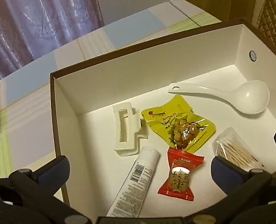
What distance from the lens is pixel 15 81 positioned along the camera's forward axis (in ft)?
1.608

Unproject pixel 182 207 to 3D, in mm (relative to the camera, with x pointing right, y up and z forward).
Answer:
(62, -136, 285)

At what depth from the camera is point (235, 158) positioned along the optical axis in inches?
11.72

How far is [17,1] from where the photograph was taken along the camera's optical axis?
41.55 inches

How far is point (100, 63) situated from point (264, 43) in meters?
0.266

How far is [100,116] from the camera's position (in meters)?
0.395

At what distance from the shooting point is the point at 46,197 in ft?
0.239

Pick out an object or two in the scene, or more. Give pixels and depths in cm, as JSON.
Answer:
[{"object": "white tube", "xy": [134, 183], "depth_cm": 28.9}, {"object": "red sweet wrapper", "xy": [179, 174], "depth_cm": 28.4}]

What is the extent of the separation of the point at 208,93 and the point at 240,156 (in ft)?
0.415

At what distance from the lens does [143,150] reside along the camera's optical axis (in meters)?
0.322

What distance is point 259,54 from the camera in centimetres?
32.7

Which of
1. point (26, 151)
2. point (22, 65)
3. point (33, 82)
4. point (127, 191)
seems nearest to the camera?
point (127, 191)

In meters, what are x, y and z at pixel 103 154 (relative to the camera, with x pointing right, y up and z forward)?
(-0.057, -0.070, 0.351)

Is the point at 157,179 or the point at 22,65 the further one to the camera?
the point at 22,65

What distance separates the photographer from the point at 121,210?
0.274m

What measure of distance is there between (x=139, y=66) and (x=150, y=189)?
0.633 feet

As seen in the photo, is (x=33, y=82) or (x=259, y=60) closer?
(x=259, y=60)

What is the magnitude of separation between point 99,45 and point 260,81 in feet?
1.232
